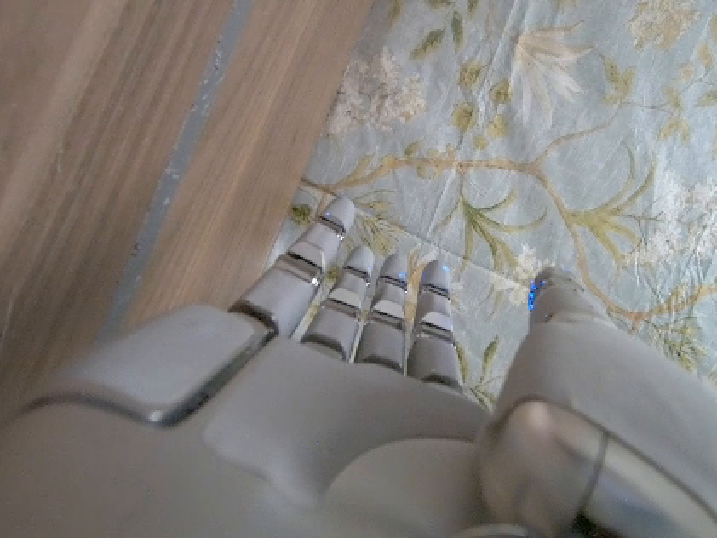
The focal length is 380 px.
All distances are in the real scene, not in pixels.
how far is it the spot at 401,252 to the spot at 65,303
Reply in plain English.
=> distance from the spot at 401,252 to the spot at 65,303 is roughly 34.4cm
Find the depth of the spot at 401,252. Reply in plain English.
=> The spot at 401,252 is at a depth of 48.0cm.
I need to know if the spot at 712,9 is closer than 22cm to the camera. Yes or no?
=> No.
